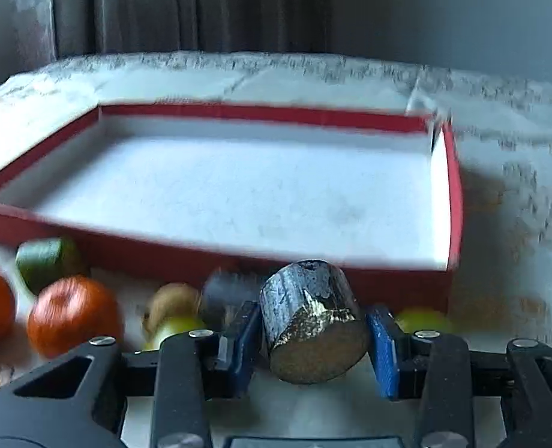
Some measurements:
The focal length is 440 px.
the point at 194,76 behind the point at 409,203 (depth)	0.283 meters
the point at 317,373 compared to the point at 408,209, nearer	the point at 317,373
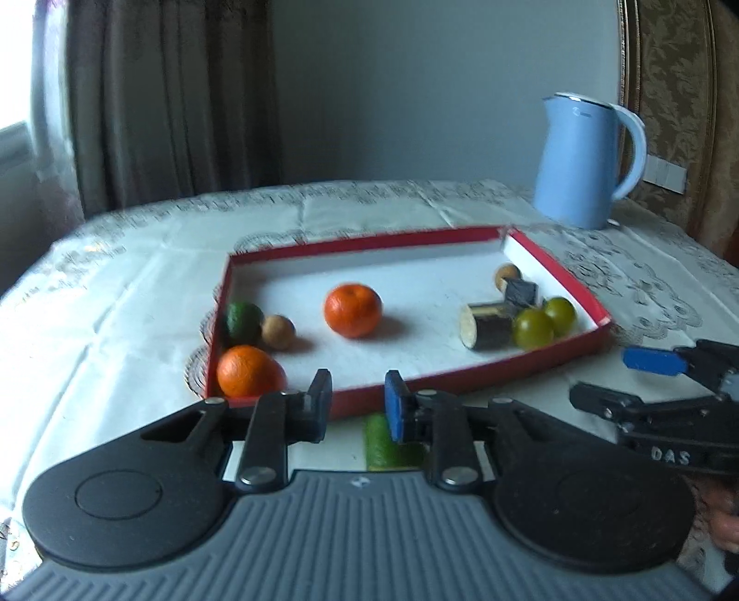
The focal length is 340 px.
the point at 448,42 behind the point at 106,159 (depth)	0.336 meters
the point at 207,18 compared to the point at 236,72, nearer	the point at 207,18
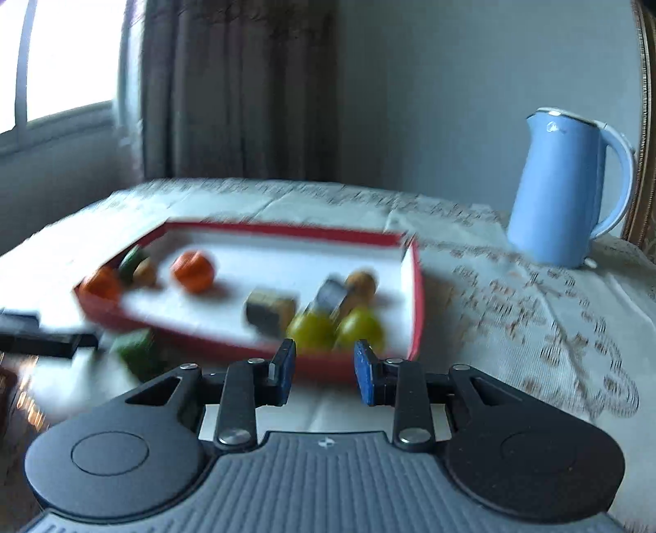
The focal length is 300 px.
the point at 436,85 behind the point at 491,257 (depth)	0.561 meters
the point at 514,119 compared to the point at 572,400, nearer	the point at 572,400
